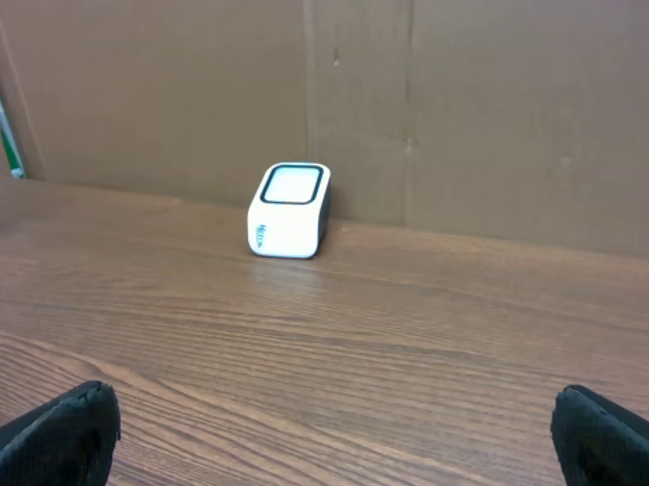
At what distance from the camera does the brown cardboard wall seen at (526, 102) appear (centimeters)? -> 52.6 cm
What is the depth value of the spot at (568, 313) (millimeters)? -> 443 mm
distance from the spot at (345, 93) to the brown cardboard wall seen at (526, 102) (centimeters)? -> 22.9 cm
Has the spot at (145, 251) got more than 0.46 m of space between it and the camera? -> yes
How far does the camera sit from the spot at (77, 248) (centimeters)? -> 62.1 cm
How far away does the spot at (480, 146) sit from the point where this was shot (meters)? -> 0.567 m
